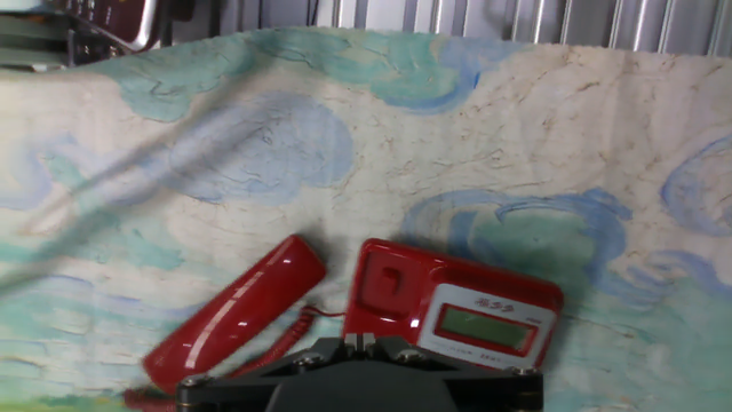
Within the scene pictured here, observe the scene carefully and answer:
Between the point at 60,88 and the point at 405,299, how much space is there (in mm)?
334

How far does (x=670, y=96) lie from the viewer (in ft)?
1.35

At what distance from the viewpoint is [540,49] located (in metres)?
0.41

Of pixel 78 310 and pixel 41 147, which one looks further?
pixel 78 310

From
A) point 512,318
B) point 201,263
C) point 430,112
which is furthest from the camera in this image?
point 201,263

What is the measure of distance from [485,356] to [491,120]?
188mm

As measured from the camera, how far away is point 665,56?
40.5cm

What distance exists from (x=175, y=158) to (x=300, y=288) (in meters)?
0.15

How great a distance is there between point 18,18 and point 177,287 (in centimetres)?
24.0

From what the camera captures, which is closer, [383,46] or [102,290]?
[383,46]

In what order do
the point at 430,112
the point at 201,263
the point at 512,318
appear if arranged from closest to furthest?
the point at 512,318 → the point at 430,112 → the point at 201,263

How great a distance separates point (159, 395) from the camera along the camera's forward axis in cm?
48.4

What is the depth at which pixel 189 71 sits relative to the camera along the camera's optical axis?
0.42m

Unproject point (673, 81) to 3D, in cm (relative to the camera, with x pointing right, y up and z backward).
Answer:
(23.9, 9.4, -40.8)

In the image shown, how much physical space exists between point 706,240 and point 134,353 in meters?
0.51

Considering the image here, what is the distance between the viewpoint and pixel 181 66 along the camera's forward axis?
1.372 feet

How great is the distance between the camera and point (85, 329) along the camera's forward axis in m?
0.47

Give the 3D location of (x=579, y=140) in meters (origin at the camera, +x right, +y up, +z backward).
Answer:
(0.170, 0.049, -0.420)

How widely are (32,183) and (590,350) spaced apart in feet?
1.66

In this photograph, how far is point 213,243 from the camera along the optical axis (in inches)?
17.79

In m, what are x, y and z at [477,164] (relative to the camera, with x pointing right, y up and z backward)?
(0.089, 0.031, -0.428)

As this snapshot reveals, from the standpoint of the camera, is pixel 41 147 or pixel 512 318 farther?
pixel 41 147

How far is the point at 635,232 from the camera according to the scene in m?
0.43
